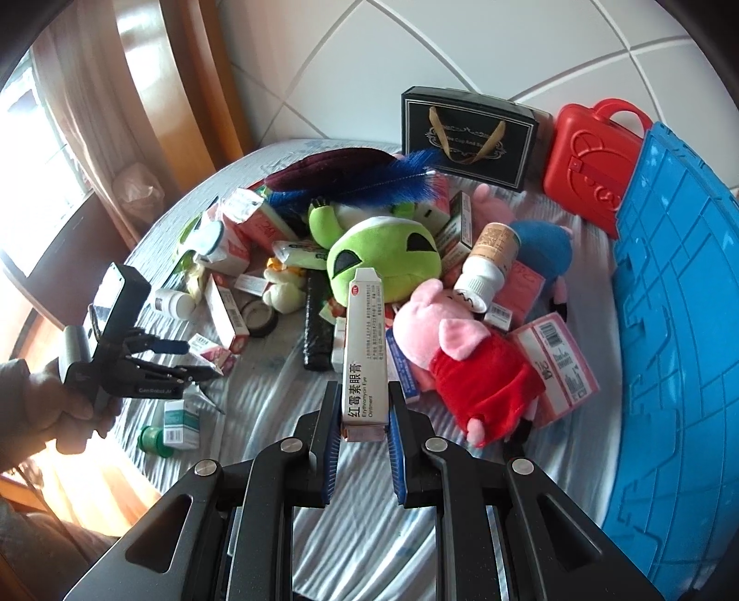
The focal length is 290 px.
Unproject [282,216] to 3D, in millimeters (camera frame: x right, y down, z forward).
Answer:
(-115, -137, 371)

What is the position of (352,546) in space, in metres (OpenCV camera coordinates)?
(-0.013, 0.240, 0.225)

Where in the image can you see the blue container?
(683,323)

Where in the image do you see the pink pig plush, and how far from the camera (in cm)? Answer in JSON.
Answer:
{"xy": [467, 351], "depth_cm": 24.7}

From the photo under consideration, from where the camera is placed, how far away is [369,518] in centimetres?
24.2

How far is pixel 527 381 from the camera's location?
0.22 m

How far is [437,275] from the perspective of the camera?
312mm

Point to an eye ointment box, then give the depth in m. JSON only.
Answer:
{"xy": [363, 351], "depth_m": 0.119}

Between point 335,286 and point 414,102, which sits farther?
point 414,102

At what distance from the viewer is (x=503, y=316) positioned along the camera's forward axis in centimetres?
28.7

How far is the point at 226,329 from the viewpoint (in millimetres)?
348

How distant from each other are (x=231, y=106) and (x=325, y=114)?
0.32 metres

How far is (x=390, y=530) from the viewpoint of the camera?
0.761 ft

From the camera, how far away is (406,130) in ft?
1.67

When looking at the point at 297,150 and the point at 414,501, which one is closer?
the point at 414,501

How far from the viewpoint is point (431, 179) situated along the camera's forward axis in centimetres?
29.1

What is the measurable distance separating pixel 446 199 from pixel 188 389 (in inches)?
17.46

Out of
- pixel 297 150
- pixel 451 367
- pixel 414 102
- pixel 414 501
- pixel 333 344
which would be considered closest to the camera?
pixel 414 501

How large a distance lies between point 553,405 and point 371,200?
0.32 m

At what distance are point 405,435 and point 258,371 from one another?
12.14 inches
